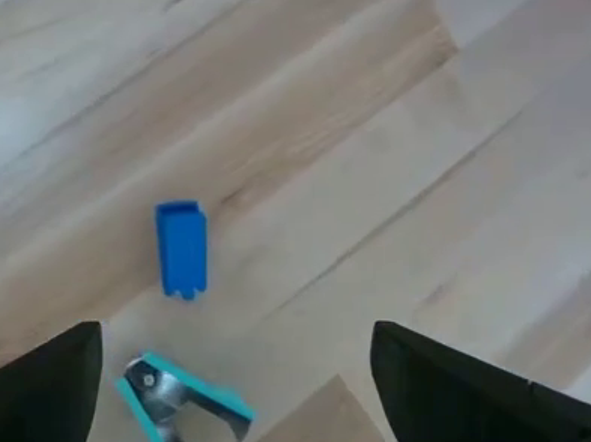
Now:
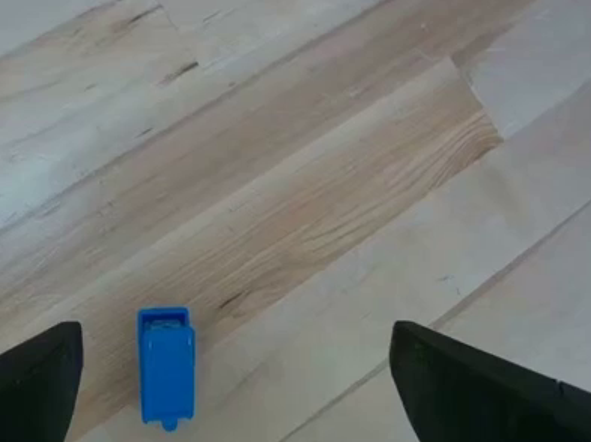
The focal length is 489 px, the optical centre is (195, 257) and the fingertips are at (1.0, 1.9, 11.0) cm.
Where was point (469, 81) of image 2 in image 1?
out of view
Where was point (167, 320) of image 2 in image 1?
[181, 212]
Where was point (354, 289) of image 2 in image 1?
[332, 183]
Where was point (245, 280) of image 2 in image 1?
[243, 178]
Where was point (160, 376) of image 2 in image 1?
[180, 254]
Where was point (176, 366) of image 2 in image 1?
[191, 248]
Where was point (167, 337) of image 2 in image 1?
[183, 223]
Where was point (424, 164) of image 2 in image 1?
[391, 73]
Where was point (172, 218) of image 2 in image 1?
[178, 128]
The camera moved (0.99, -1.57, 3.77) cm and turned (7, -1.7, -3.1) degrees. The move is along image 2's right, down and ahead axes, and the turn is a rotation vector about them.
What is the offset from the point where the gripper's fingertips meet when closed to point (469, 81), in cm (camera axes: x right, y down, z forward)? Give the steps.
Same point in image 1: out of view, so can't triangulate
Depth by eye ≈ 20.8 cm
Right of the camera ≈ 11.8 cm
Down from the camera ≈ -7.6 cm
Offset = (right, down, depth) - fingertips = (11.8, -7.6, 20.8) - (1.0, 1.9, 11.0) = (10.8, -9.5, 9.8) cm
Would closing now pinch that exact spot? no
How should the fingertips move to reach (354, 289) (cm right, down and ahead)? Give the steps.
Same point in image 1: (332, 183)
Lens distortion: small
Without the rotation = (332, 183) rotated by (-7, 1.7, 3.1) degrees = (349, 251)
Shift in y = 251 - 289 = -38 px
Pixels from centre = 251 - 257 = -6 px
Depth = (focal length × move down - pixels from centre × move ahead) / shift = (489 × (-1.57) - (-6) × 3.77) / (-38) = (-767.73 - (-22.62)) / (-38) = -745.11 / (-38) = 19.6 cm
Right of the camera = (x - centre x) × depth / focal length = (354 - 195) × 19.6 / 489 = 6.4 cm
Down from the camera = (y - centre y) × depth / focal length = (289 - 257) × 19.6 / 489 = 1.3 cm
Offset = (right, down, depth) - fingertips = (6.4, 1.3, 19.6) - (1.0, 1.9, 11.0) = (5.4, -0.6, 8.6) cm
Would closing now pinch that exact spot? no
